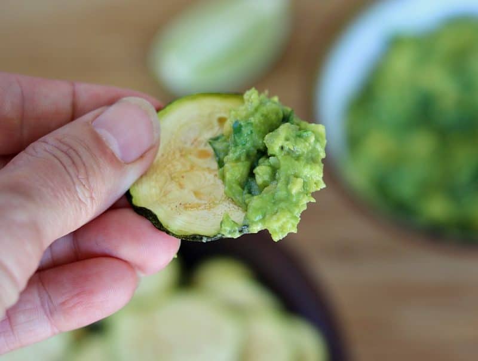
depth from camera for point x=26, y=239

Approx. 17.9cm

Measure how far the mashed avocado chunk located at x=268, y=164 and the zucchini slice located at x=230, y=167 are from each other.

Approx. 0.9cm

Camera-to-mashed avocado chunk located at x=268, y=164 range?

Approx. 20.0cm

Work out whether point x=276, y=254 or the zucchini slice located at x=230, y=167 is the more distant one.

Point x=276, y=254

